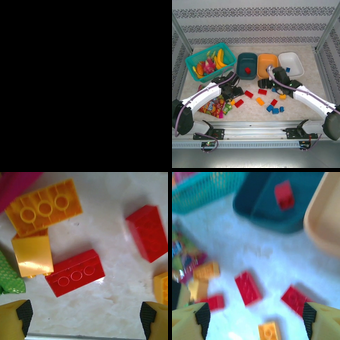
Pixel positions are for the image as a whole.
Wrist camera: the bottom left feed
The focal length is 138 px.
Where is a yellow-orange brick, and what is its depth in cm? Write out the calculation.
Position in the image: (32, 256)
Edges: (15, 256), (50, 251)
Span in the image = sqrt((50 - 15)^2 + (256 - 251)^2) = 35 px
Physical span: about 3.2 cm
Depth = focal length * physical span / span in the image = 138 * 3.2 / 35 = 12.6 cm
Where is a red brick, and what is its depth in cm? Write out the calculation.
Position in the image: (75, 273)
Edges: (49, 284), (100, 261)
Span in the image = sqrt((100 - 49)^2 + (284 - 261)^2) = 56 px
Physical span: about 6.2 cm
Depth = focal length * physical span / span in the image = 138 * 6.2 / 56 = 15.3 cm
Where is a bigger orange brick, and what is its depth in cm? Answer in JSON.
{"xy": [43, 207], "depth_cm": 12.2}
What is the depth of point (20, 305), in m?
0.079
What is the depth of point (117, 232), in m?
0.172
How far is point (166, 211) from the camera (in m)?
0.177
